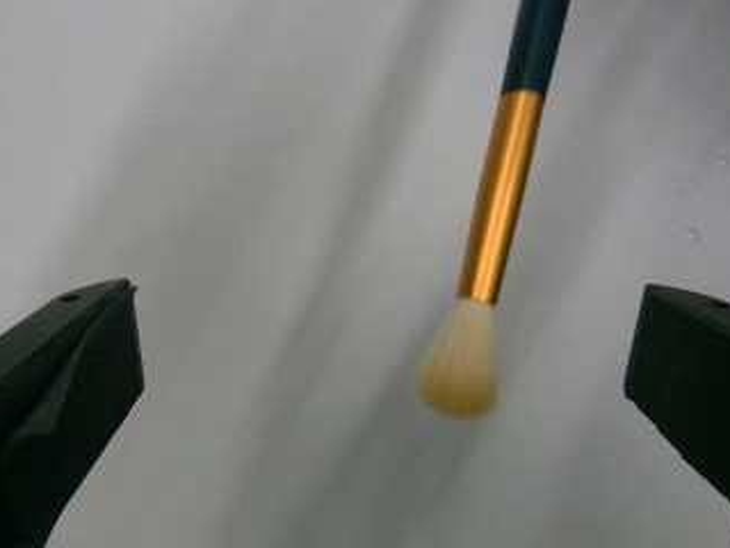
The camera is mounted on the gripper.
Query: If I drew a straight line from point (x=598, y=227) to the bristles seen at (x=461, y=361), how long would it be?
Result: Best guess: 2 inches.
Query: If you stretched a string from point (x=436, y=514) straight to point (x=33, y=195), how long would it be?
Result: ~6 inches
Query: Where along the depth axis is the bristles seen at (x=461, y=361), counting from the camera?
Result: It's about 6 inches away.
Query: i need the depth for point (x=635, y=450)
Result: Roughly 6 inches from the viewpoint.
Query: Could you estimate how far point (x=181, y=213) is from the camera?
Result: 6 inches or so.
